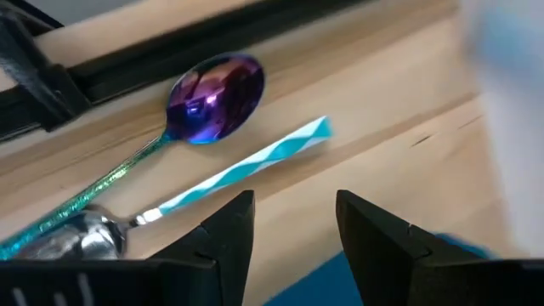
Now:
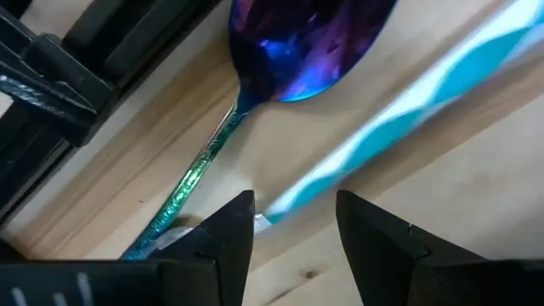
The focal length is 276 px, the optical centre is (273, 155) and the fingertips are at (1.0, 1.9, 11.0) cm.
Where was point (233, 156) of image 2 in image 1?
[147, 168]
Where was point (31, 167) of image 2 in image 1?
out of view
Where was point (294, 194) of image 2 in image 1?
[182, 197]
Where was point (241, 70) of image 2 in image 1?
[170, 120]
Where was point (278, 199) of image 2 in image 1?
[170, 199]
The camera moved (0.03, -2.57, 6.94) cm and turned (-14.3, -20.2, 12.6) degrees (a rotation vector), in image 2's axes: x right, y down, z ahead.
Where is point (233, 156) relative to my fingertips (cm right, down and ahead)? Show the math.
Same point in image 1: (147, 168)
Lens distortion: small
With the camera's turn undone = (147, 168) rotated by (14.3, 20.2, -12.6) degrees = (249, 115)
Disparity in y = 115 - 156 = -41 px
Pixels from centre = 115 - 155 = -40 px
Depth = (focal length * move down - pixels from centre * move ahead) / disparity = (276 * (-2.57) - (-40) * 6.94) / (-41) = (-709.32 - (-277.6)) / (-41) = -431.72 / (-41) = 10.5 cm
Right of the camera = (x - centre x) * depth / focal length = (233 - 273) * 10.5 / 276 = -1.5 cm
Down from the camera = (y - centre y) * depth / focal length = (156 - 155) * 10.5 / 276 = 0.0 cm
Offset = (right, down, depth) - fingertips = (-1.5, 0.0, 10.5) - (1.0, 1.9, 11.0) = (-2.5, -1.9, -0.5) cm
Between the fingers? no
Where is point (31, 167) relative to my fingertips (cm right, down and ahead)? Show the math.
Same point in image 1: out of view, so can't triangulate
Depth by eye ≈ 10.4 cm
Right of the camera = (x - centre x) * depth / focal length = (31 - 273) * 10.4 / 276 = -9.1 cm
Down from the camera = (y - centre y) * depth / focal length = (167 - 155) * 10.4 / 276 = 0.5 cm
Offset = (right, down, depth) - fingertips = (-9.1, 0.5, 10.4) - (1.0, 1.9, 11.0) = (-10.1, -1.4, -0.6) cm
Between the fingers? no
